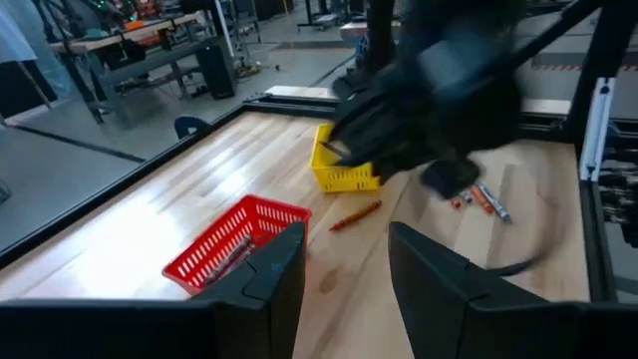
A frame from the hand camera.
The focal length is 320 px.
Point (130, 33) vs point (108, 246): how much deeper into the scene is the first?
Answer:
approx. 2.60 metres
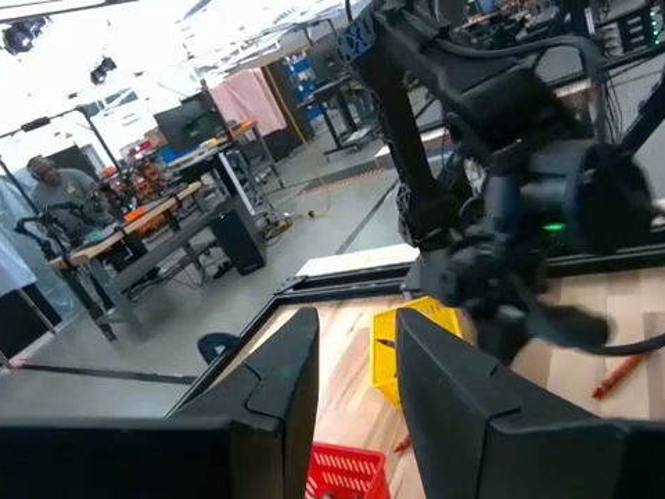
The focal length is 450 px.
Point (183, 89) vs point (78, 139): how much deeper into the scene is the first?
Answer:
approx. 0.86 metres
